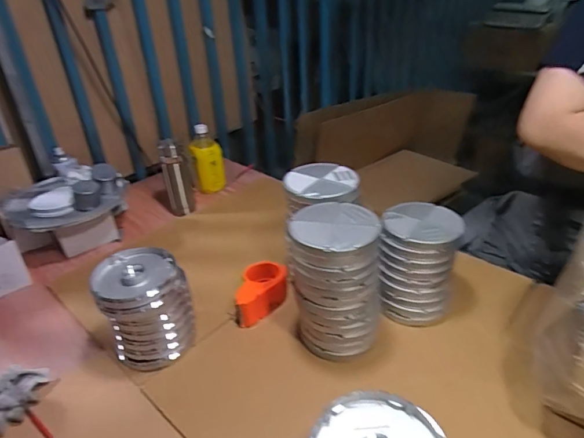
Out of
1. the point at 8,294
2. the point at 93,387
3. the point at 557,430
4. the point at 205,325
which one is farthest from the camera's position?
the point at 8,294

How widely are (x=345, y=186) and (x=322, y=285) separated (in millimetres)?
204

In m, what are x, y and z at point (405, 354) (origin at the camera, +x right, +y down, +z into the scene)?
(0.188, 0.224, 0.693)

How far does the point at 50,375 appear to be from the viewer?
691mm

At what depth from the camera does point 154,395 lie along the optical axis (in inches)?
26.01

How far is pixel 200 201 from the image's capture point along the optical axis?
3.814 feet

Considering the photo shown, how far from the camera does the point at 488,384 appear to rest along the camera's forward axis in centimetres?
63.6

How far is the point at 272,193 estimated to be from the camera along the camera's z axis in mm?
1159

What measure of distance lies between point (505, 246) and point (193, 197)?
31.65 inches

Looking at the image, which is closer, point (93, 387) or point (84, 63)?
point (93, 387)

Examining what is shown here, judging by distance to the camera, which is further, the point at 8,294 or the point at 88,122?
the point at 88,122

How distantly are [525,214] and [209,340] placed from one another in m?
0.696

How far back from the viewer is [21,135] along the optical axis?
1.002 metres

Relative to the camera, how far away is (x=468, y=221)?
0.967 m

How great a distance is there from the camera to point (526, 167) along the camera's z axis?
85.4cm

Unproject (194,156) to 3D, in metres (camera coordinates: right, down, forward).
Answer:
(-0.259, -0.166, 1.120)

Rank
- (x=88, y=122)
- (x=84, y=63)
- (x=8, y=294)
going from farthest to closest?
(x=88, y=122), (x=84, y=63), (x=8, y=294)

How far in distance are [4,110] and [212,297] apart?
659mm

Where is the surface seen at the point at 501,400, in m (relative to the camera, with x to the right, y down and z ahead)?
(0.309, 0.267, 0.617)

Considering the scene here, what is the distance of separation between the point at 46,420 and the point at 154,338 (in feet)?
0.622

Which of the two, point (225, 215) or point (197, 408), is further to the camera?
point (225, 215)

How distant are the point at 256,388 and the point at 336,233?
0.273 metres

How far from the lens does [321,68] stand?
2022 millimetres
